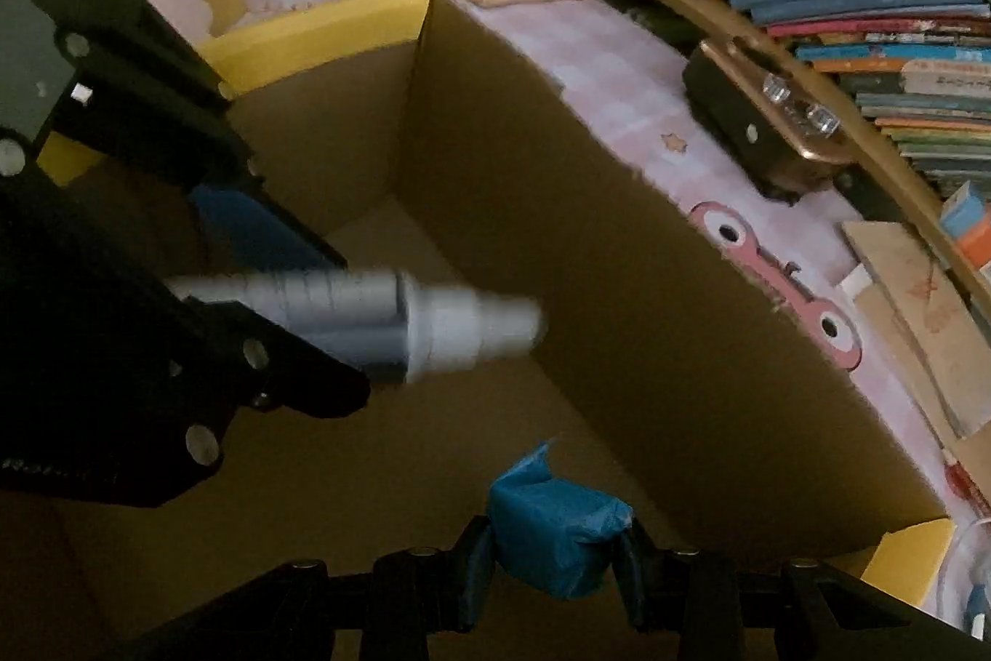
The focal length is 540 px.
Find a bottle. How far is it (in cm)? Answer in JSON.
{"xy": [379, 324], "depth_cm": 12.9}
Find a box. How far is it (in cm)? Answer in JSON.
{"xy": [626, 302], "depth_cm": 16.6}
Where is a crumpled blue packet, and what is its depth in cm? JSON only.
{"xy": [553, 535], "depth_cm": 12.7}
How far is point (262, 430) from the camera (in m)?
0.189
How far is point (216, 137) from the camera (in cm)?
9.7
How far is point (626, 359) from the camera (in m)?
0.182
